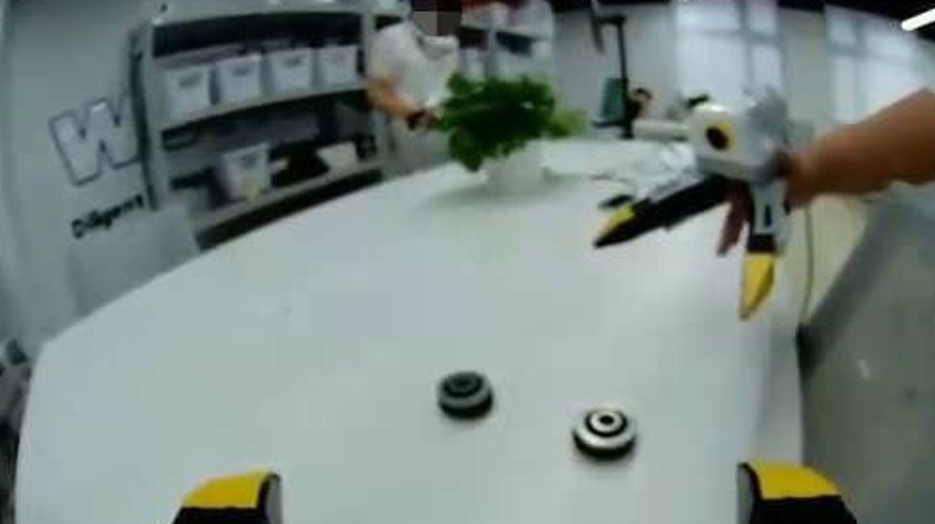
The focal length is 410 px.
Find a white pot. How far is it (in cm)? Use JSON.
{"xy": [518, 172], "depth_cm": 93.7}
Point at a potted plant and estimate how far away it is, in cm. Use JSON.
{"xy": [497, 122], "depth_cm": 85.8}
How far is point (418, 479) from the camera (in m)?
0.244
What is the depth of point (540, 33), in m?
4.042
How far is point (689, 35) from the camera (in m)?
3.947
